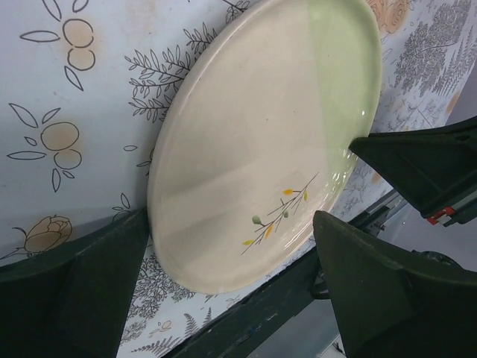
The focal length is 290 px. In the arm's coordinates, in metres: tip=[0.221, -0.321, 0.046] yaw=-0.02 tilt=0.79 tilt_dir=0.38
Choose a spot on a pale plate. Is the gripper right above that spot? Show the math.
Pale plate: pixel (270, 107)
Where the gripper would land: (200, 195)
Gap right in the picture ~ 0.051 m
Gap up in the picture ~ 0.039 m
Picture right, in the arm's axes = (cos(yaw), sin(yaw)) = (cos(-0.02), sin(-0.02)) = (1.000, -0.020)
Picture up, in the arm's axes = (-sin(yaw), cos(yaw)) = (0.020, 1.000)
Move = gap right * picture right + gap up * picture up = 0.051 * (1.000, -0.020) + 0.039 * (0.020, 1.000) = (0.052, 0.038) m
New position = tip + move = (0.221, -0.321) + (0.052, 0.038) = (0.273, -0.283) m
Length of the move = sqrt(0.052**2 + 0.038**2) = 0.064 m
Lined up (within 0.02 m)? 0.064 >= 0.02, so no
